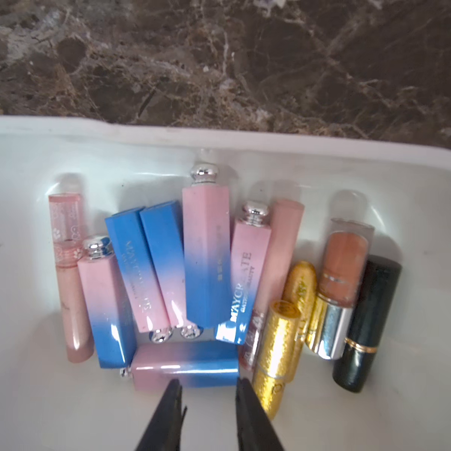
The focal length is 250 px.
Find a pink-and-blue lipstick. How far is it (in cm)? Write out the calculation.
Pixel: (185, 367)
Edge pixels: (130, 367), (237, 361)
Size in the image = sqrt((237 - 130)**2 + (367 - 361)**2) = 107 px
Actual size ~ 6.9 cm
Depth = focal length * actual size / size in the image = 250 * 6.9 / 107 = 16.1 cm
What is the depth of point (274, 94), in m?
0.142
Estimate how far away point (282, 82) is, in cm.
14.0
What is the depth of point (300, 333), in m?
0.150
